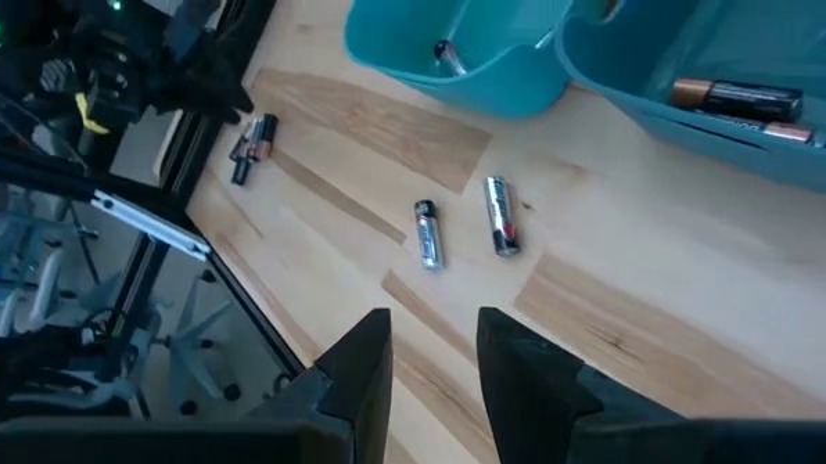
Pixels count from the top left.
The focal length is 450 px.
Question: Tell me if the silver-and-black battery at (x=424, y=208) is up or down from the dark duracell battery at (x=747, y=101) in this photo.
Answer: Down.

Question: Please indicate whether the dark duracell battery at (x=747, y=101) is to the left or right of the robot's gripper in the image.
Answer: Right.

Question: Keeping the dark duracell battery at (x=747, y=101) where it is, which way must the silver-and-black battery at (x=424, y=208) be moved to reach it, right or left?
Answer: Right.

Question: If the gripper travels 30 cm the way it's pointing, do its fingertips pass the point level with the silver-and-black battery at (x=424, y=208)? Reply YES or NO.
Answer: YES.

